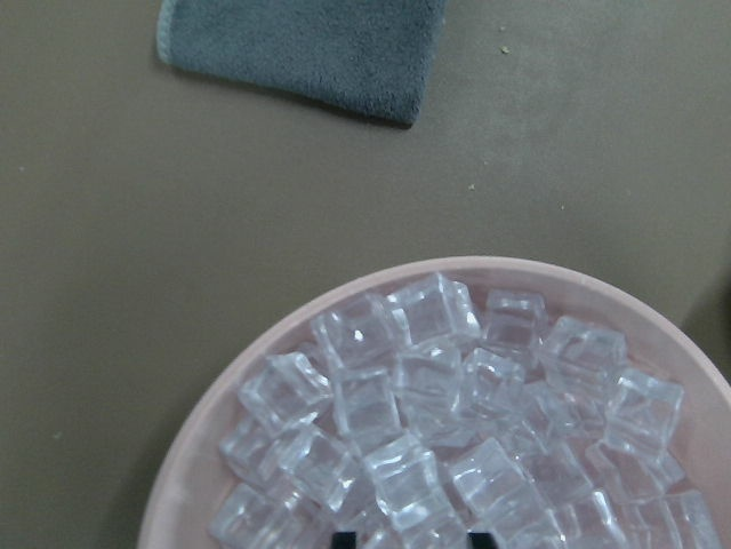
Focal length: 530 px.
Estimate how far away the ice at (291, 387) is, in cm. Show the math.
Actual size ≈ 2.6 cm
Endpoints: (258, 421), (312, 367)
Size in pixels = √((312 - 258)² + (421 - 367)²) = 76 px
Distance from the camera = focal length × actual size / size in pixels = 530 × 2.6 / 76 = 18.1 cm
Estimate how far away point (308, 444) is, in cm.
18.4
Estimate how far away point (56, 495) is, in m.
0.246
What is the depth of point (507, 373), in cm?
19.2
